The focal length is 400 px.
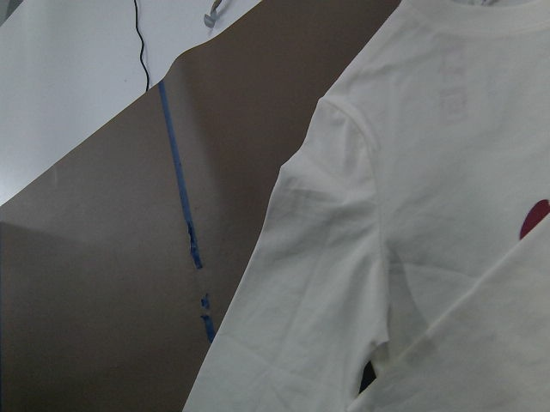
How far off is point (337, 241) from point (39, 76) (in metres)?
0.892

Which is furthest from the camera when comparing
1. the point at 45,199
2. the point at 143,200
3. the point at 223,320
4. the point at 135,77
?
the point at 135,77

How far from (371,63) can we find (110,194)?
359 millimetres

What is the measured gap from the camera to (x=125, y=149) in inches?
20.38

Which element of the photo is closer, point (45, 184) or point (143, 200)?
point (143, 200)

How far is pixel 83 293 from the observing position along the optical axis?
503 millimetres

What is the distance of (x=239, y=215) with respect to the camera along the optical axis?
1.315 feet

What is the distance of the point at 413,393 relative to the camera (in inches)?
11.20

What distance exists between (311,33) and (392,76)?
106 mm

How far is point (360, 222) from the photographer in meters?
0.331

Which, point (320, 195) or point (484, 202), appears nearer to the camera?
point (484, 202)

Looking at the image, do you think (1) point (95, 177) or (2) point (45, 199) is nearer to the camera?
(1) point (95, 177)

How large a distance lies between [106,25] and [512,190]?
0.814m

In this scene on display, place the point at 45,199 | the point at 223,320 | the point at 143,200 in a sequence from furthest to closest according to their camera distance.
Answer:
1. the point at 45,199
2. the point at 143,200
3. the point at 223,320

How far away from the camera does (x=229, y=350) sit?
371 millimetres

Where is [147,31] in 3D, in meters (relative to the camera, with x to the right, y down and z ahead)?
(-0.235, -0.318, 0.726)

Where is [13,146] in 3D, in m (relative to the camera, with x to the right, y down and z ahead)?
(-0.606, -0.135, 0.914)

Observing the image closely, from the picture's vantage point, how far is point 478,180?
29.1 centimetres

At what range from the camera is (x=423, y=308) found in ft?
0.961

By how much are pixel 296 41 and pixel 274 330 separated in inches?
11.23

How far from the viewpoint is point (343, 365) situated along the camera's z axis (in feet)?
1.027

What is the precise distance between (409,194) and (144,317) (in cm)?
31.0

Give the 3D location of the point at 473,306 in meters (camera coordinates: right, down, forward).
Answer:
(0.137, 0.071, 0.275)
